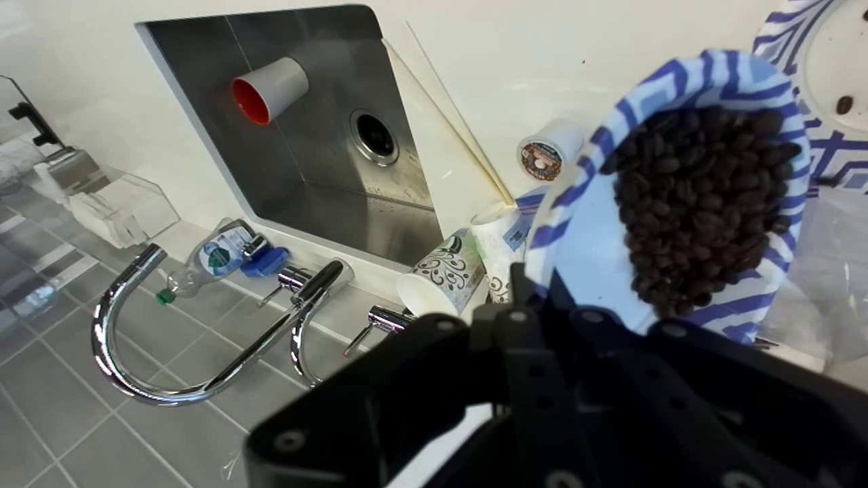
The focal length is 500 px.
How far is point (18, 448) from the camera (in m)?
0.833
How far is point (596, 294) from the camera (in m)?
0.188
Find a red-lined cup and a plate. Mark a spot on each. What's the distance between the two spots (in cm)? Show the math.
Red-lined cup: pixel (269, 89), depth: about 86.7 cm
Plate: pixel (812, 36), depth: about 30.4 cm
Difference across the image: about 54.2 cm
Depth difference = 86.7 - 30.4 = 56.3 cm
Straight-line distance = sqrt(difference across the image^2 + depth difference^2) = sqrt(54.2^2 + 56.3^2) = 78.1 cm
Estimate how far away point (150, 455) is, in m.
0.761
